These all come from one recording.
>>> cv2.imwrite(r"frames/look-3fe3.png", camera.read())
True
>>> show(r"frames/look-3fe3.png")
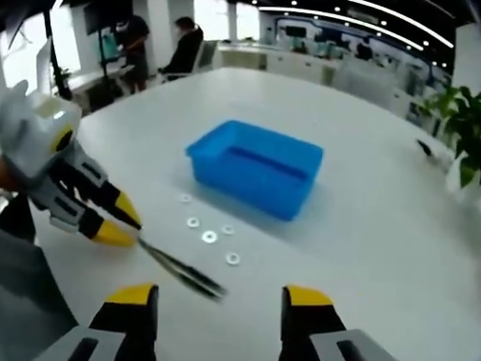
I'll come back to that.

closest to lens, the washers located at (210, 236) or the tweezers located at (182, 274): the tweezers
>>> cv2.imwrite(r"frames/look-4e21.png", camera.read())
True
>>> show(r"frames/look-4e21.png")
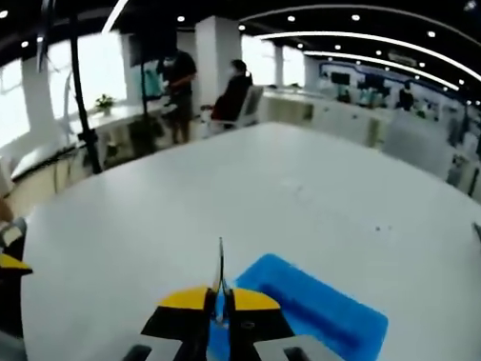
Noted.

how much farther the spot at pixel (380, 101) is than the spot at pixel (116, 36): 1.062 m
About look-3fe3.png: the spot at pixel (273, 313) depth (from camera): 0.163 m
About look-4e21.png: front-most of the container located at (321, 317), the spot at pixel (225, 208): the container located at (321, 317)
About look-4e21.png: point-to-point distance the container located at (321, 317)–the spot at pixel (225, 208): 0.263 m
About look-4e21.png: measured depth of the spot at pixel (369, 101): 3.775 m
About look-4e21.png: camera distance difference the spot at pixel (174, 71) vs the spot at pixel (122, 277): 1.628 m
